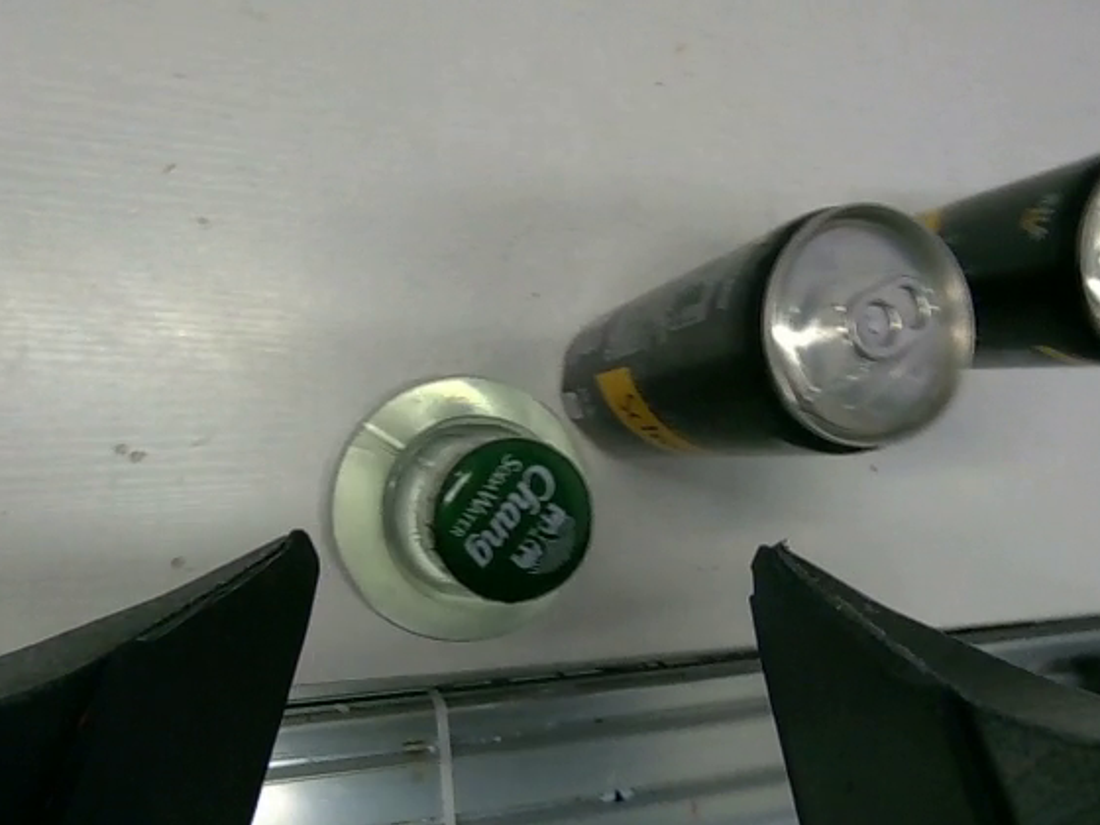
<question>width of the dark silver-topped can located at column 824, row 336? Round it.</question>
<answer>Something like 5cm.</answer>
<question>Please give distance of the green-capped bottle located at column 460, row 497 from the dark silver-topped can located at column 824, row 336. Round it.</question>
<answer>Looks like 9cm.</answer>
